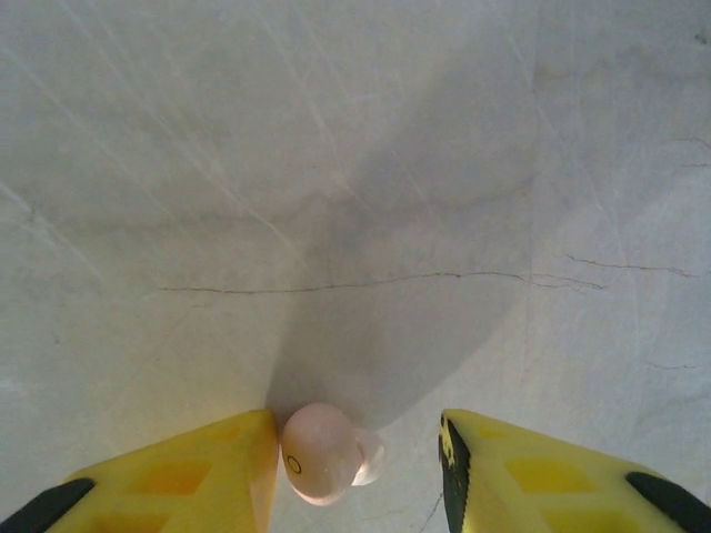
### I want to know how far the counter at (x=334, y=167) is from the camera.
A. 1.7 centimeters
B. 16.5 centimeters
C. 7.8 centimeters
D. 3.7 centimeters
C.

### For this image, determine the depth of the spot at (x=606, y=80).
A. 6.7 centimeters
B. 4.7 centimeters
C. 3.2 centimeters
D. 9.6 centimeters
D.

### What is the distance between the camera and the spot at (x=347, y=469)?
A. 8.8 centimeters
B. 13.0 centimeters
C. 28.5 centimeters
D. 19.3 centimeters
A.

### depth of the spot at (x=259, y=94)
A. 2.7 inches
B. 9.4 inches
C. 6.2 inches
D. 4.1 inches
A.

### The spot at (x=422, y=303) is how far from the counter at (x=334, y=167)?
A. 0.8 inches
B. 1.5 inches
B.

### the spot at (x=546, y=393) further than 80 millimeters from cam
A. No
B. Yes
B.

